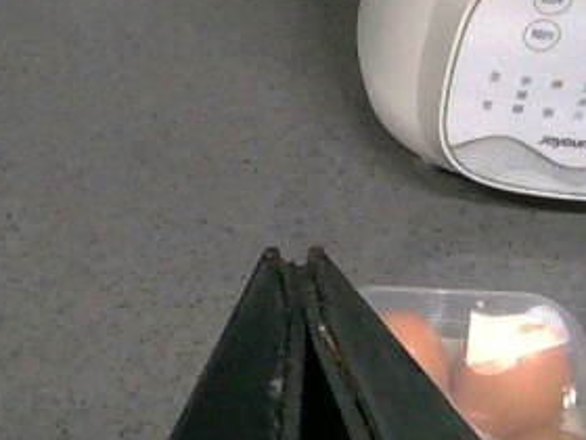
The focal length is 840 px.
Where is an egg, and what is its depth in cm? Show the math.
Pixel: (432, 346)
Edges: (396, 311), (449, 373)
Span in the image = √((449 − 396)² + (373 − 311)²) = 82 px
Physical span ≈ 2.9 cm
Distance = focal length × physical span ÷ span in the image = 840 × 2.9 ÷ 82 = 29.7 cm
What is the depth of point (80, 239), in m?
0.42
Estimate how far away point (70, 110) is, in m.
0.53
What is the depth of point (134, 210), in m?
0.45
